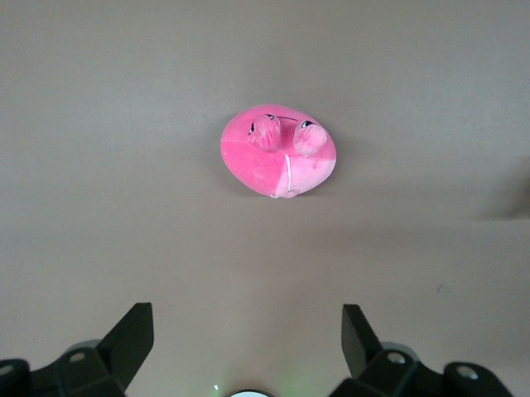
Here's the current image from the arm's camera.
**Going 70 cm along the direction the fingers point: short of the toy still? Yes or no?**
no

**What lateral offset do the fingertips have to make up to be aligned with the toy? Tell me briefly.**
Measured left/right from the fingertips, the toy sits 2.3 cm right.

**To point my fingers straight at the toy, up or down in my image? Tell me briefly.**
Pointing the TCP at the toy means moving it in the image up.

